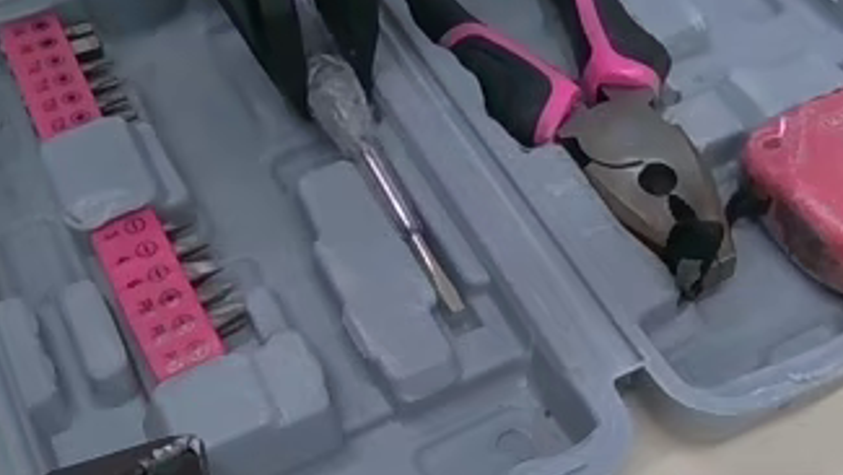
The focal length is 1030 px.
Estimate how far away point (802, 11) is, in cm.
27.8
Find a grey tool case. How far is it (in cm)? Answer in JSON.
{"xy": [390, 445], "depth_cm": 21.5}
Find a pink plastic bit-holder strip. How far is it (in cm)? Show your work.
Pixel: (172, 328)
Endpoints: (123, 310), (188, 278)
Apparent span = sqrt((188 - 123)^2 + (310 - 278)^2) = 72 px
Actual span ≈ 1.6 cm
Depth = focal length * actual span / apparent span = 1030 * 1.6 / 72 = 22.9 cm
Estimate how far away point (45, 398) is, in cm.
21.8
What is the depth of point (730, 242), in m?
0.23
